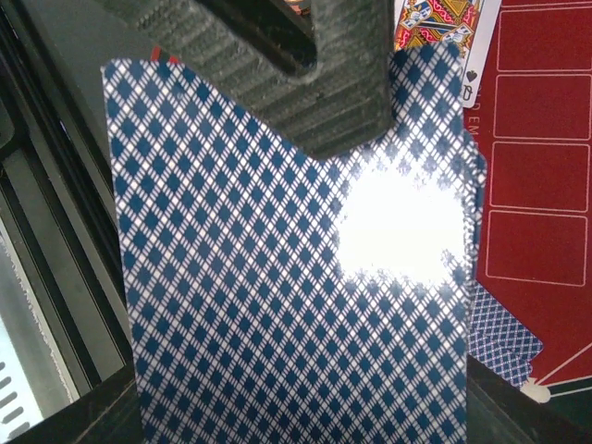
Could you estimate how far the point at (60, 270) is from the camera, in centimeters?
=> 24.7
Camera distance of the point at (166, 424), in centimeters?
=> 6.8
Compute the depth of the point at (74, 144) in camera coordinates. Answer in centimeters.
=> 26.0
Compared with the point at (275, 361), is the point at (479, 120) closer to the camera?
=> No.
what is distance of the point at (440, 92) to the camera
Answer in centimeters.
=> 5.8
